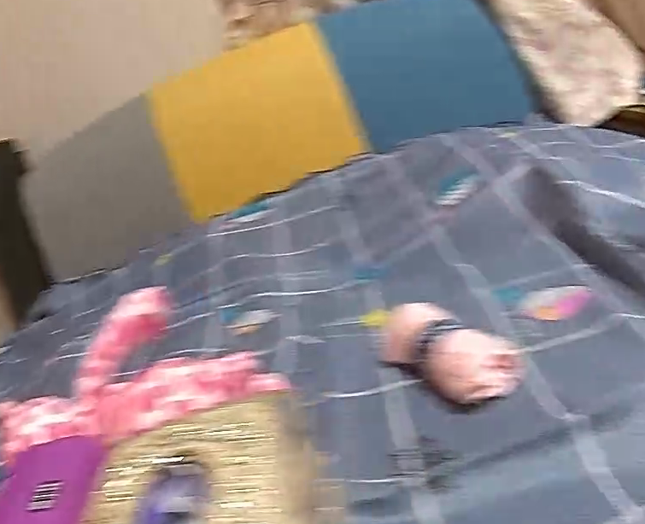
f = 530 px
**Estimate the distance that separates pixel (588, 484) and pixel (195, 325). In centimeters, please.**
It comes to 53.8 cm.

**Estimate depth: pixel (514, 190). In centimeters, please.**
Roughly 63.5 cm from the viewpoint.

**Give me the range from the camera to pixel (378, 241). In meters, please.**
0.739 m.

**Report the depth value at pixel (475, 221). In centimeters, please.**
Pixel (475, 221) sits about 64.6 cm away.

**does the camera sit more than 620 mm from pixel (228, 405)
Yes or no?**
no

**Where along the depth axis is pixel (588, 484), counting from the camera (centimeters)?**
25.3 cm or so.

